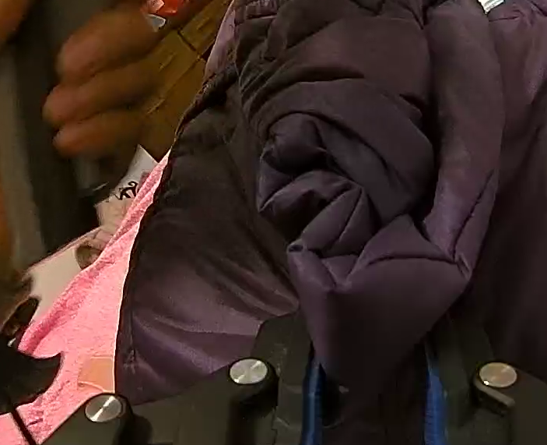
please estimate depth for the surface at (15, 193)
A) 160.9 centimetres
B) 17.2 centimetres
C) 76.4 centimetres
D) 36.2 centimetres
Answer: B)
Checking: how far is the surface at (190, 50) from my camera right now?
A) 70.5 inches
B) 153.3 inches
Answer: A)
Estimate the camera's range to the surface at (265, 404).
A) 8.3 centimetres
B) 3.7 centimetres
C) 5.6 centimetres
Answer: A)
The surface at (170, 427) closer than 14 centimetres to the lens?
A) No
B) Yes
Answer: B)
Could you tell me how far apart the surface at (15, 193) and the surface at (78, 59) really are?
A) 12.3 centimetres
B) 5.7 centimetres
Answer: B)
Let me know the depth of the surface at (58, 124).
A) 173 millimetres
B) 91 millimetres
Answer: A)
